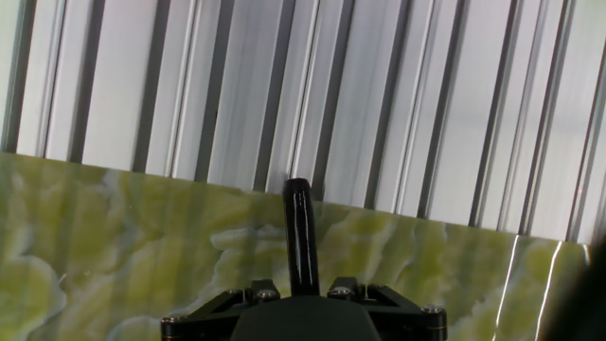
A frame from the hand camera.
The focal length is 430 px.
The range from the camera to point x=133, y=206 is 11.2in.
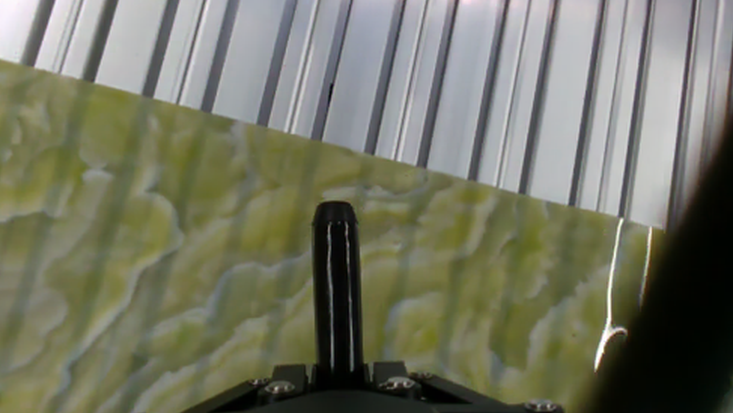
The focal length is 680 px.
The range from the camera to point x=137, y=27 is 18.3in.
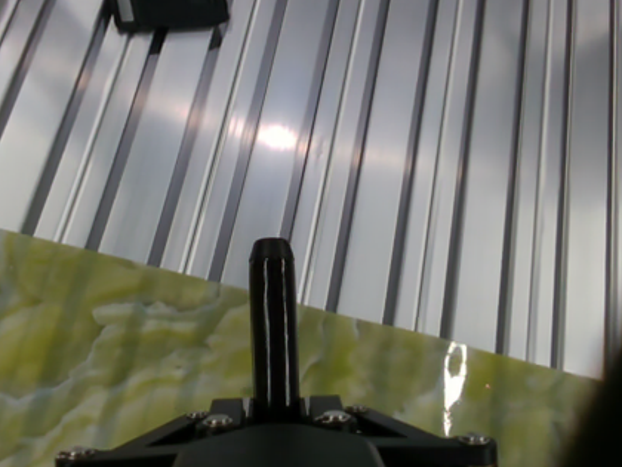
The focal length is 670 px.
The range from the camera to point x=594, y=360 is 18.7in.
